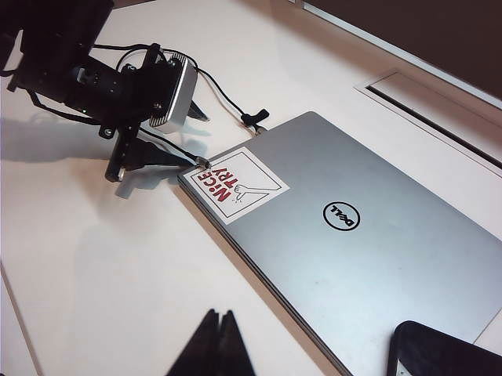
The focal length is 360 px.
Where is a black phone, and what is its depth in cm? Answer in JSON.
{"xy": [442, 352], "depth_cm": 28.8}
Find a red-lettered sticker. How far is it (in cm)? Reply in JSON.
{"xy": [236, 181], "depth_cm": 42.0}
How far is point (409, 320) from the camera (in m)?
0.304
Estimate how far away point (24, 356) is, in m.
0.297
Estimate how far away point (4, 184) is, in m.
0.423
